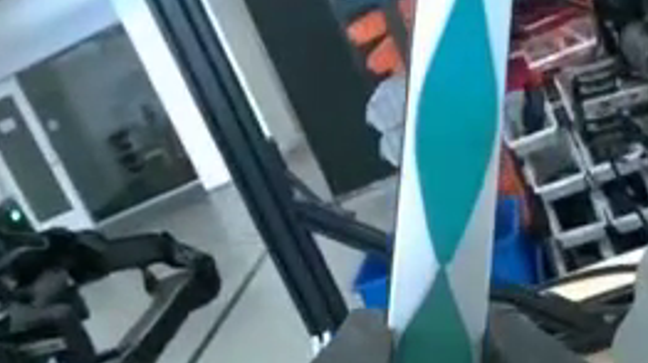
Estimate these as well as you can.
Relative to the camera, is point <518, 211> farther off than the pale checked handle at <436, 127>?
yes
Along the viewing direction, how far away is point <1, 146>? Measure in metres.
Roughly 5.407 metres.
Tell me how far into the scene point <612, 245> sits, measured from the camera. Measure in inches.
I'd estimate 89.0 inches.
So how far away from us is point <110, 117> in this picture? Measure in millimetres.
5428 millimetres from the camera.
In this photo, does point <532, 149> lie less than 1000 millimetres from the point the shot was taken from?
no
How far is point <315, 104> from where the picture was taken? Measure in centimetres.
Depth: 485.9 centimetres.
